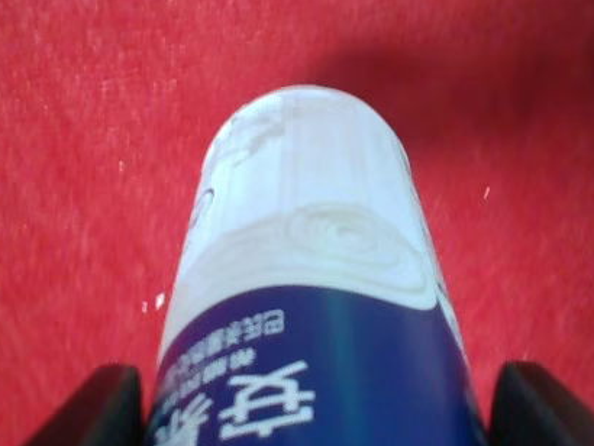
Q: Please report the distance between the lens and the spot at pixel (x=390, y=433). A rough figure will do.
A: Close to 9 cm.
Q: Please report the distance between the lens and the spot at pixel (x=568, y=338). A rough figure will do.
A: Close to 34 cm.
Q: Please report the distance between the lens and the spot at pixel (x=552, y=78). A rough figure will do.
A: Close to 29 cm.
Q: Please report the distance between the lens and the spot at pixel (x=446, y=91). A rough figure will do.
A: Close to 29 cm.
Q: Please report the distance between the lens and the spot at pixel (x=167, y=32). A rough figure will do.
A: Close to 27 cm.
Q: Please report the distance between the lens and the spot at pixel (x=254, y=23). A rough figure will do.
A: Close to 27 cm.
